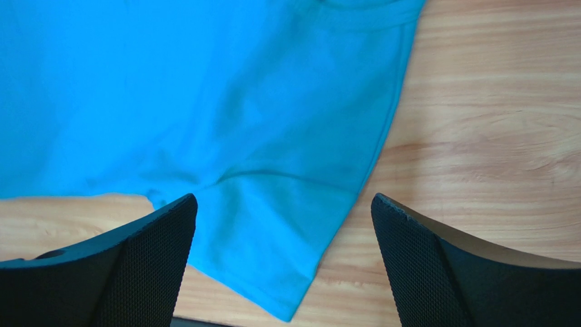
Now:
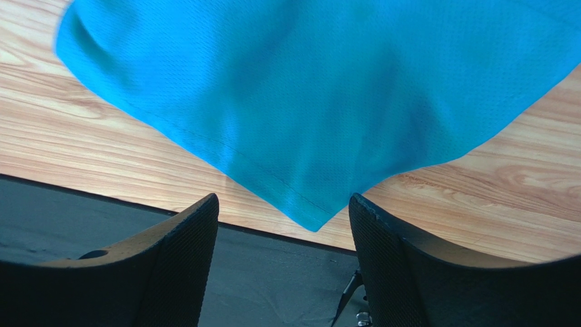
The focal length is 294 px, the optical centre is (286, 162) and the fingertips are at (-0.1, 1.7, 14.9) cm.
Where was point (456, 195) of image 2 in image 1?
[364, 285]
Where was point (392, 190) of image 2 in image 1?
[323, 288]
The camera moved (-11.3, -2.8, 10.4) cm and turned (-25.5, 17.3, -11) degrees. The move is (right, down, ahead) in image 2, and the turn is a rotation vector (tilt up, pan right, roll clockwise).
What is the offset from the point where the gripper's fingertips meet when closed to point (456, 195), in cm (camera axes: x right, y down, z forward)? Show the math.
In image 1: (364, 285)
Lens distortion: small
Corrected for the turn = (364, 285) rotated by (25.5, -17.3, 11) degrees = (260, 149)
Disparity in x = 260 − 456 = -196 px
Pixels from centre = 260 − 286 = -26 px
Depth = (focal length × move right − pixels from centre × move ahead) ÷ disparity = (294 × (-11.3) − (-26) × 10.4) ÷ (-196) = (-3322.2 − (-270.4)) ÷ (-196) = -3051.8 ÷ (-196) = 15.6 cm
Right of the camera = (x − centre x) × depth ÷ focal length = (456 − 286) × 15.6 ÷ 294 = 9.0 cm
Down from the camera = (y − centre y) × depth ÷ focal length = (195 − 162) × 15.6 ÷ 294 = 1.8 cm
Offset = (right, down, depth) − fingertips = (9.0, 1.8, 15.6) − (-0.1, 1.7, 14.9) = (9.1, 0.1, 0.7) cm
If I closed now, would that point be between the fingertips? no
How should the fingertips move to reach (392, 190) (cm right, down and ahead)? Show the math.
In image 1: (323, 288)
Lens distortion: small
Corrected for the turn = (323, 288) rotated by (25.5, -17.3, 11) degrees = (222, 147)
Disparity in x = 222 − 392 = -170 px
Pixels from centre = 222 − 286 = -64 px
Depth = (focal length × move right − pixels from centre × move ahead) ÷ disparity = (294 × (-11.3) − (-64) × 10.4) ÷ (-170) = (-3322.2 − (-665.6)) ÷ (-170) = -2656.6 ÷ (-170) = 15.6 cm
Right of the camera = (x − centre x) × depth ÷ focal length = (392 − 286) × 15.6 ÷ 294 = 5.6 cm
Down from the camera = (y − centre y) × depth ÷ focal length = (190 − 162) × 15.6 ÷ 294 = 1.5 cm
Offset = (right, down, depth) − fingertips = (5.6, 1.5, 15.6) − (-0.1, 1.7, 14.9) = (5.7, -0.2, 0.7) cm
If I closed now, would that point be between the fingertips? no
